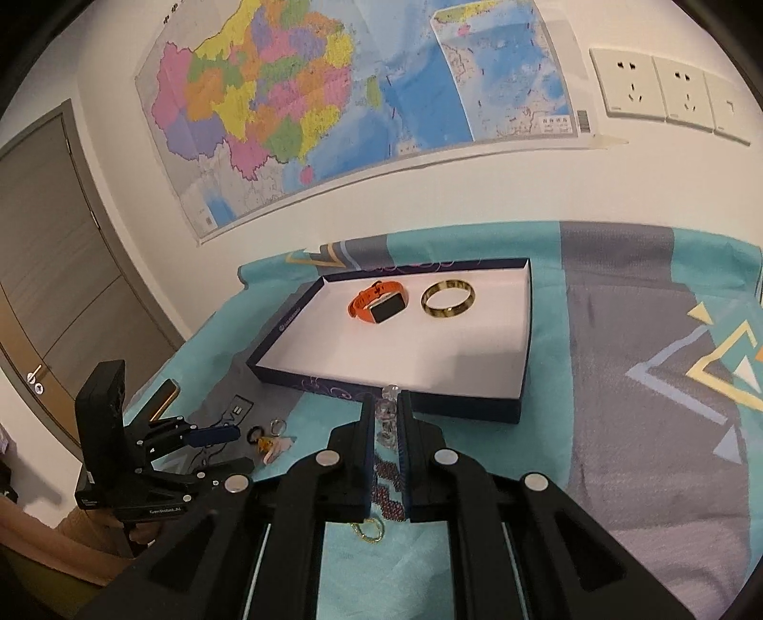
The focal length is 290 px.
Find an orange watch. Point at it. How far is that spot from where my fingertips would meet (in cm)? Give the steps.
Where the fingertips would meet: at (385, 410), depth: about 12.9 cm
Orange watch: at (382, 300), depth: about 33.1 cm
Ahead = object depth - fingertip depth = 33.1 - 12.9 = 20.2 cm
Right of the fingertips: about -0.2 cm
Down from the fingertips: about -7.0 cm
Total distance = sqrt(ahead^2 + right^2 + down^2) = sqrt(20.2^2 + (-0.2)^2 + (-7.0)^2) = 21.4 cm
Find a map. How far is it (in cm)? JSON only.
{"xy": [298, 95], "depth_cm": 33.0}
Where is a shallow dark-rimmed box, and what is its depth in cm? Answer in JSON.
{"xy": [465, 365], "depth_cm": 25.0}
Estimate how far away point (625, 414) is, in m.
0.152
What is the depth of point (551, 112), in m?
0.226
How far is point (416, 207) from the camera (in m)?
0.398
